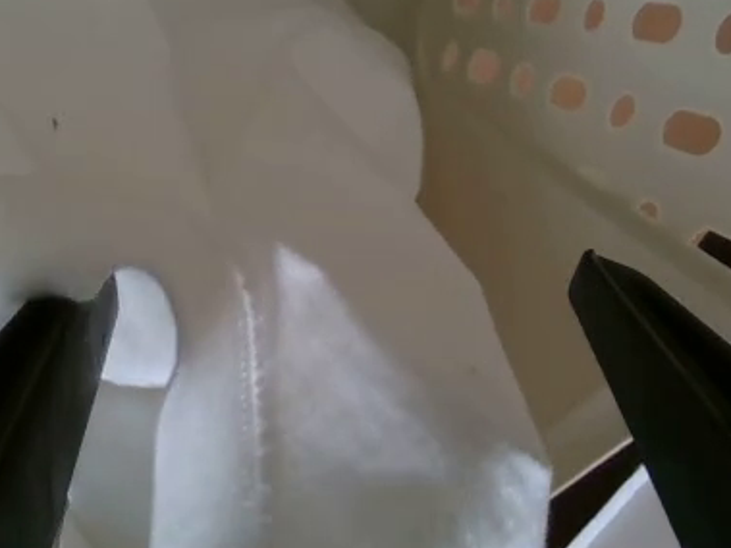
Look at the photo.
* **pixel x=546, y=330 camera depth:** 26.7 cm
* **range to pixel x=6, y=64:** 20.3 cm
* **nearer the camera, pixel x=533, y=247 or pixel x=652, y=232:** Pixel x=652, y=232
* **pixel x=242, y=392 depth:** 14.8 cm
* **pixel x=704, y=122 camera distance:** 24.4 cm
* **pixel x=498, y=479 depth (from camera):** 13.1 cm
